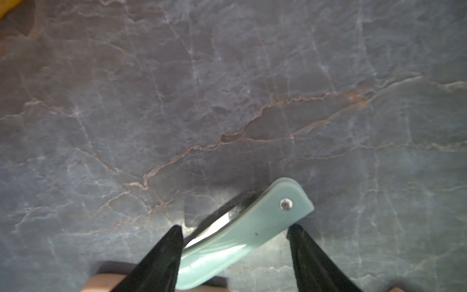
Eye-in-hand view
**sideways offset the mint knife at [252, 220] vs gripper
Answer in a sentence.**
Laterally, the mint knife at [252, 220] lies away from the gripper tips by 0.9 cm to the right.

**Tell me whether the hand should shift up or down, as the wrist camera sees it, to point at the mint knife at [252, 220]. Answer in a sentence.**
Pointing the TCP at the mint knife at [252, 220] means moving it in the image up.

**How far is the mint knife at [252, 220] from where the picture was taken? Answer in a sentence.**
The mint knife at [252, 220] is at a depth of 8.8 cm.

